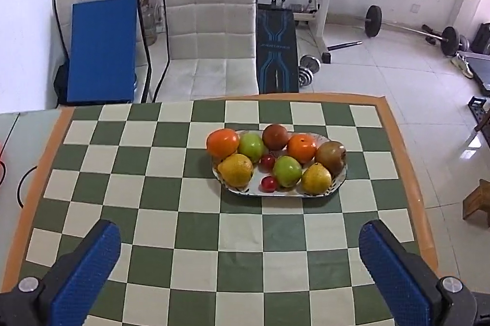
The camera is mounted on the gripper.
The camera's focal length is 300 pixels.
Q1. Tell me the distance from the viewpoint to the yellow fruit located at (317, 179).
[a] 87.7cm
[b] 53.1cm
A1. b

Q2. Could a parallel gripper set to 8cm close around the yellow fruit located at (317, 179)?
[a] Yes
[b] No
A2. a

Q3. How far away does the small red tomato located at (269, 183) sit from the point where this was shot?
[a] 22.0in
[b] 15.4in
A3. a

